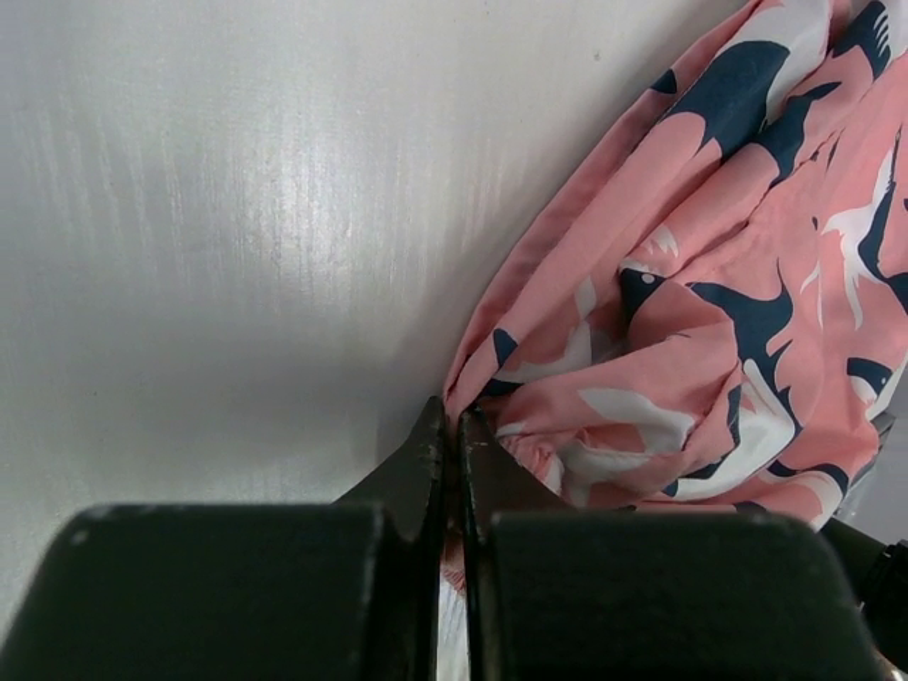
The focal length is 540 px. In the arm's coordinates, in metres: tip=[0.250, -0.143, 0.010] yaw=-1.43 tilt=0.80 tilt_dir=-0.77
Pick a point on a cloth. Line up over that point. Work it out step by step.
Cloth: at (685, 341)
Spot straight below the gripper: (434, 403)
Offset right in the picture ≈ 0.054 m
Offset up in the picture ≈ 0.019 m
Picture right, in the arm's axes = (cos(yaw), sin(yaw)) = (cos(-1.43), sin(-1.43)) = (0.140, -0.990)
Picture up, in the arm's axes = (-sin(yaw), cos(yaw)) = (0.990, 0.140)
Move = offset right × picture right + offset up × picture up = 0.054 × (0.140, -0.990) + 0.019 × (0.990, 0.140) = (0.026, -0.051) m
Goal = tip + move = (0.250, -0.143) + (0.026, -0.051) = (0.276, -0.194) m
Distance to move = √(0.026² + (-0.051)²) = 0.057 m
Lined up before the move (within 0.02 m)? 0.057 ≥ 0.02, so no
